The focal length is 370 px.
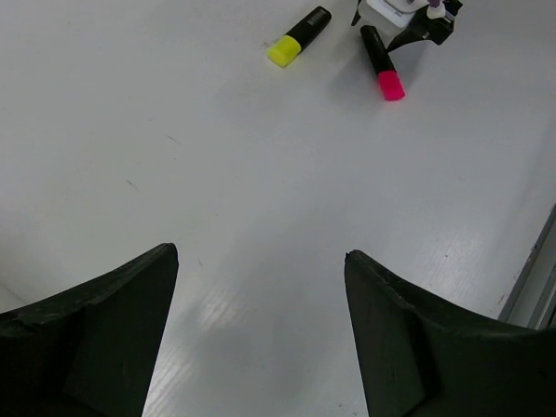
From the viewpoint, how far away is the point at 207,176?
376mm

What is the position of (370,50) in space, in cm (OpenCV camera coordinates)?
(11.4, -19.5, 45.4)

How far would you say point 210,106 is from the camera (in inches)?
15.89

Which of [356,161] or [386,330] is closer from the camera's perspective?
[386,330]

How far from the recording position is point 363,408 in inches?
12.84

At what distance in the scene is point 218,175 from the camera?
1.241 feet

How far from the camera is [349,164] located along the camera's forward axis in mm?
406

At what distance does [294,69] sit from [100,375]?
412mm

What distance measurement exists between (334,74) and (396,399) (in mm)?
415

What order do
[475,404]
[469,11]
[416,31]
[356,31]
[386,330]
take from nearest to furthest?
[475,404]
[386,330]
[416,31]
[356,31]
[469,11]

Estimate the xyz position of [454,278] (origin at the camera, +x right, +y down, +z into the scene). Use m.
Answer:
(0.185, 0.074, 0.381)

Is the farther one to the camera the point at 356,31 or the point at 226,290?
the point at 356,31

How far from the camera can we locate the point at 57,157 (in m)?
0.36

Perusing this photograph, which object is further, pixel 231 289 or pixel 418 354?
pixel 231 289

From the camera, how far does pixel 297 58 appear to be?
1.457 feet

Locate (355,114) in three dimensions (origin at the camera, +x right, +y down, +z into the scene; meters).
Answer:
(0.090, -0.110, 0.429)

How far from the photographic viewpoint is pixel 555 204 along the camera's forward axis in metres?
0.43

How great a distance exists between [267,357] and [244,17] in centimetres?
39.2

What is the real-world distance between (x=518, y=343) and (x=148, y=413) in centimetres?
32.9

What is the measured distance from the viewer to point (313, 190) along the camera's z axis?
1.277 ft

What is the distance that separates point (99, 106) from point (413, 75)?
0.37 meters

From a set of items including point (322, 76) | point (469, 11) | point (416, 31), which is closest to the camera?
point (416, 31)

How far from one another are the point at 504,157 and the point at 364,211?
200mm
